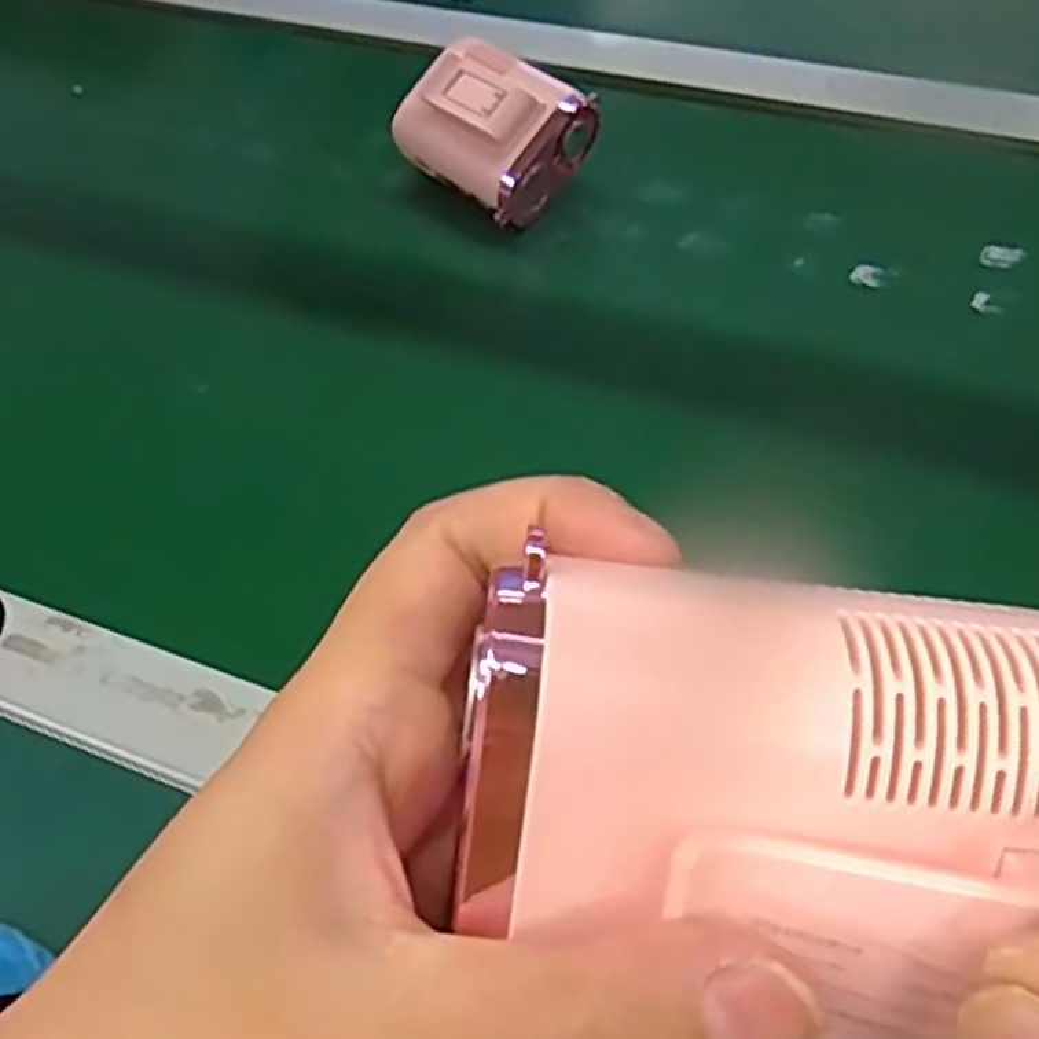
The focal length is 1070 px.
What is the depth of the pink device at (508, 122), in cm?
52.1
